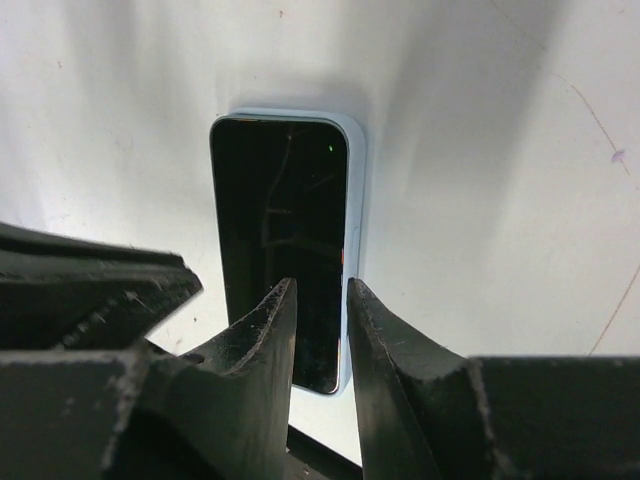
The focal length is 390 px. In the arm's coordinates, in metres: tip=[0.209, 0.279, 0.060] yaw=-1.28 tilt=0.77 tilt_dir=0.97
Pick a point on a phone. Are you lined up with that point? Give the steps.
Phone: at (287, 165)
Where the gripper would land if lowered straight down: (369, 245)
Offset right in the image ~ -0.036 m
Offset up in the image ~ 0.038 m
Image right, in the arm's axes = (cos(yaw), sin(yaw)) = (cos(-1.28), sin(-1.28)) = (0.287, -0.958)
Image up, in the arm's axes = (-sin(yaw), cos(yaw)) = (0.958, 0.287)
Move = offset right * image right + offset up * image up = -0.036 * (0.287, -0.958) + 0.038 * (0.958, 0.287) = (0.026, 0.045) m
Target = tip + move = (0.209, 0.279) + (0.026, 0.045) = (0.235, 0.324) m
Length of the move = sqrt(0.026**2 + 0.045**2) = 0.052 m
Lined up (within 0.02 m)? 0.052 >= 0.02, so no
